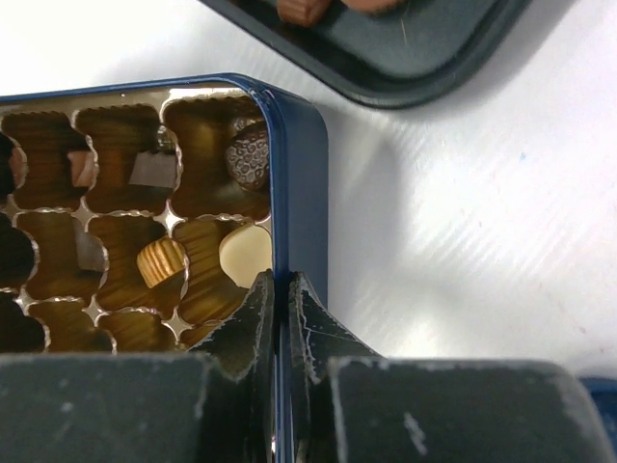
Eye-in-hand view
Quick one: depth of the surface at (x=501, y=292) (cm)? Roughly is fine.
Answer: It's about 17cm away.
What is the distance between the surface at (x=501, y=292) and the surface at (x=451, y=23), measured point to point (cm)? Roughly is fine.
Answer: Roughly 11cm.
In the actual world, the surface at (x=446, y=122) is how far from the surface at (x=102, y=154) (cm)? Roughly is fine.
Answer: Roughly 15cm in a straight line.
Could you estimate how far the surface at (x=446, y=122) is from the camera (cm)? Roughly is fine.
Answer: Maybe 17cm.
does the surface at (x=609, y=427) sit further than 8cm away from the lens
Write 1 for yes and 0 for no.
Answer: 1
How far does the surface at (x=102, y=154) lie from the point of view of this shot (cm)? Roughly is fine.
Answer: The surface at (x=102, y=154) sits about 18cm away.
